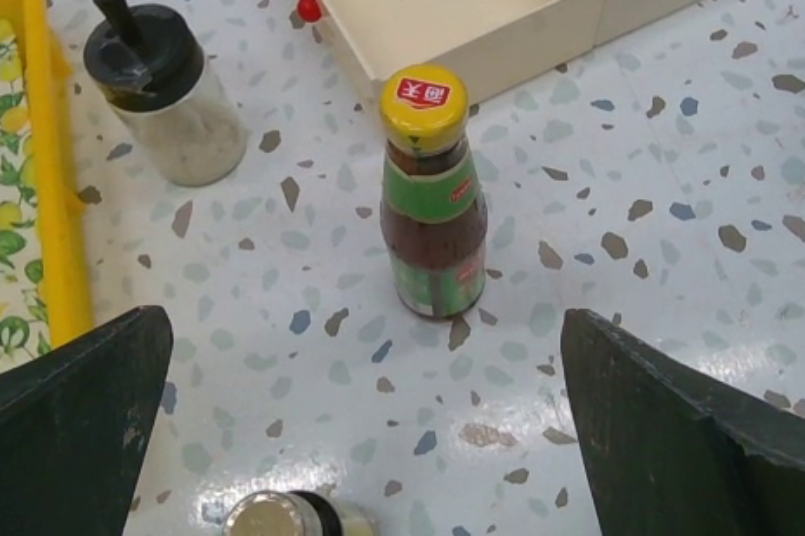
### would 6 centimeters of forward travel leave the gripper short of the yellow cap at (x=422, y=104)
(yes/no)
yes

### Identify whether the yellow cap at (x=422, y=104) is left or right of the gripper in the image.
right

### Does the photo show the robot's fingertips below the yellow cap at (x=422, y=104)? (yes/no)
yes

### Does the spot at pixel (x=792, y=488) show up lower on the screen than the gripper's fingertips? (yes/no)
yes

